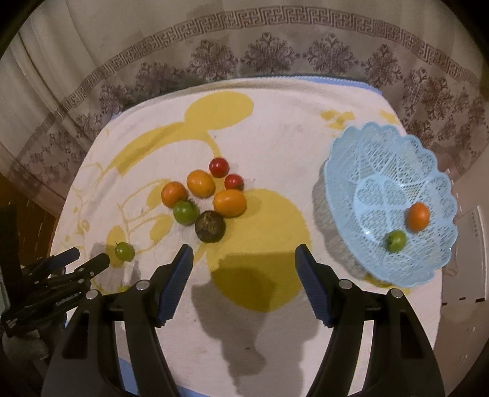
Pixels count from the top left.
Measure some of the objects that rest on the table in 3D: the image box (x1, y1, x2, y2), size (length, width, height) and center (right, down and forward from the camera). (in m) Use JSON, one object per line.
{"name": "red cherry tomato", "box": [209, 158, 230, 178], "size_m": [0.027, 0.022, 0.019], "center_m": [-0.037, -0.043, 0.271]}

